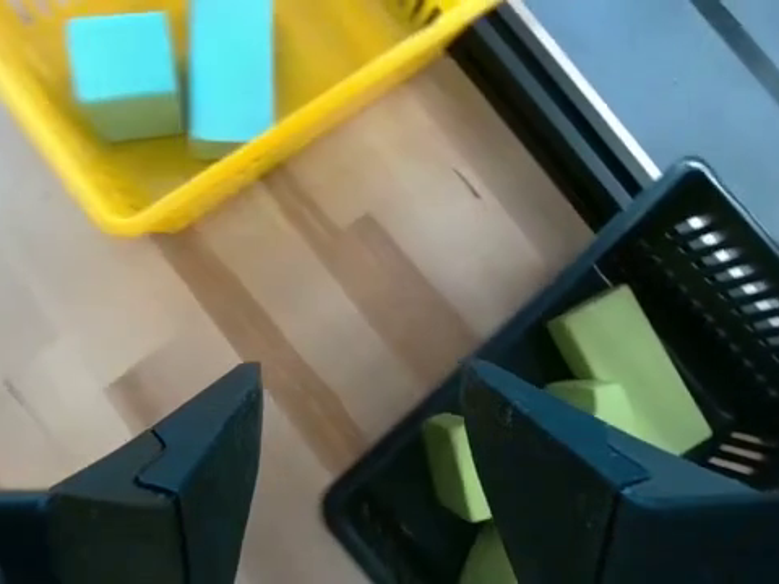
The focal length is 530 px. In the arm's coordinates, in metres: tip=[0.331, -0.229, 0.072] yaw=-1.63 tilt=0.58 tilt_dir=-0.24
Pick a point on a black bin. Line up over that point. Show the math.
Black bin: at (698, 244)
Going straight down, the gripper lands at: (322, 393)
Gap right in the image ≈ 0.121 m
Gap up in the image ≈ 0.048 m
Image right, in the arm's axes = (cos(yaw), sin(yaw)) = (cos(-1.63), sin(-1.63)) = (-0.059, -0.998)
Image up, in the arm's axes = (-sin(yaw), cos(yaw)) = (0.998, -0.059)
Move = gap right × image right + gap up × image up = 0.121 × (-0.059, -0.998) + 0.048 × (0.998, -0.059) = (0.041, -0.124) m
Goal = tip + move = (0.331, -0.229) + (0.041, -0.124) = (0.372, -0.353) m
Distance to move = √(0.041² + (-0.124)²) = 0.131 m
Already lined up (within 0.02 m)? 0.131 ≥ 0.02, so no
